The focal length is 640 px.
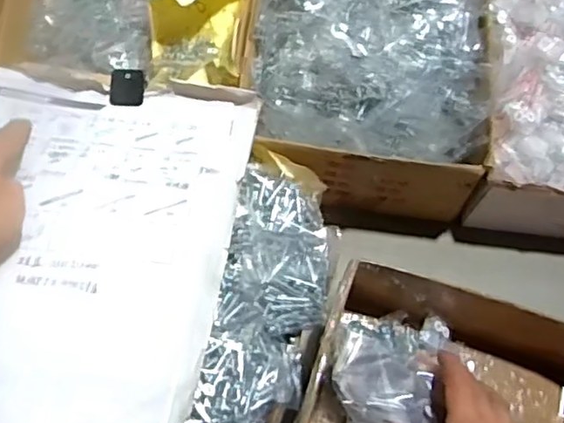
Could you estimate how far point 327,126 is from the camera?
65.5 centimetres

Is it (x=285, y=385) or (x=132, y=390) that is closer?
(x=132, y=390)

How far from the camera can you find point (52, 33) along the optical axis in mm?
695

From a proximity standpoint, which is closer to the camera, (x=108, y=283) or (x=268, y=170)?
(x=108, y=283)

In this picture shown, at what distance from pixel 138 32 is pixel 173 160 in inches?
9.96

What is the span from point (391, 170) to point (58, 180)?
12.22 inches

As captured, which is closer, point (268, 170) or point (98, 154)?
point (98, 154)

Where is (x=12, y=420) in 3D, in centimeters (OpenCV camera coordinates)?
(-18.0, 14.0, 42.8)

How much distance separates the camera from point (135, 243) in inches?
19.14

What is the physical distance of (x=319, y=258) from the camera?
0.538 metres

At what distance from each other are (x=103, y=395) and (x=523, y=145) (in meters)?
0.462

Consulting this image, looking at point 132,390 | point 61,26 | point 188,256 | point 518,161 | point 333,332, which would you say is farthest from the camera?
point 61,26

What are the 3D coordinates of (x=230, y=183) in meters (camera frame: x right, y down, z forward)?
(-0.041, -0.022, 0.511)

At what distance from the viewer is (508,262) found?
2.282ft

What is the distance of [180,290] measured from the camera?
18.34 inches

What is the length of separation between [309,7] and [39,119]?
0.306 m

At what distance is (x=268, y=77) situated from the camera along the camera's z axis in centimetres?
67.1

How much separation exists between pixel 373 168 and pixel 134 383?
31.2 centimetres

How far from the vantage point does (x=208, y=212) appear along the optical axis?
49.9 centimetres

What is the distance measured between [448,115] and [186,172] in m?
0.278

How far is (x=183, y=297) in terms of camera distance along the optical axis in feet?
1.518

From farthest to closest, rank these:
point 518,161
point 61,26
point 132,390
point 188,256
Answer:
1. point 61,26
2. point 518,161
3. point 188,256
4. point 132,390

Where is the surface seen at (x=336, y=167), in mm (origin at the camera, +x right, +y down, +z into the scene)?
(53, -42, 624)
